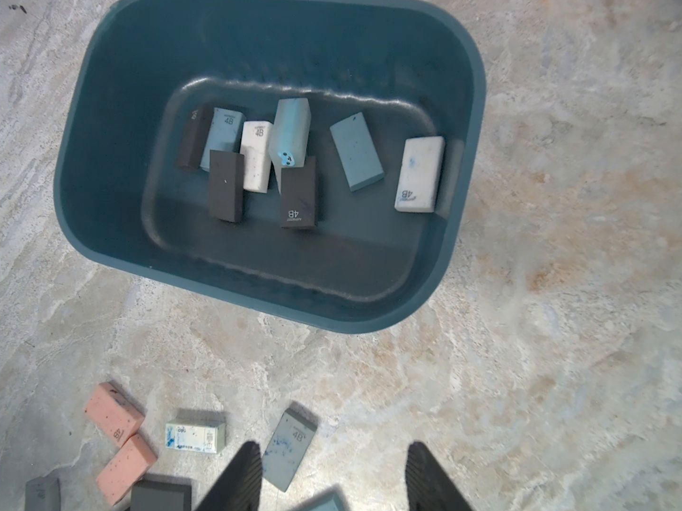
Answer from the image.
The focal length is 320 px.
Looking from the camera, should the label 'the labelled white eraser at (200, 437) is on the right of the small white eraser at (421, 165)' be rejected?

yes

Wedging a spacer between the small white eraser at (421, 165) and the labelled white eraser at (200, 437), should it be placed just left or right of the labelled white eraser at (200, 437) in the image?

right

Which way does the pink eraser at (112, 413) travel if it's shoved outward, away from the photo's middle, left or right?

left

After turning the picture upside down, would the small white eraser at (421, 165) end up nearer the bottom edge than the pink eraser at (112, 413)?

yes

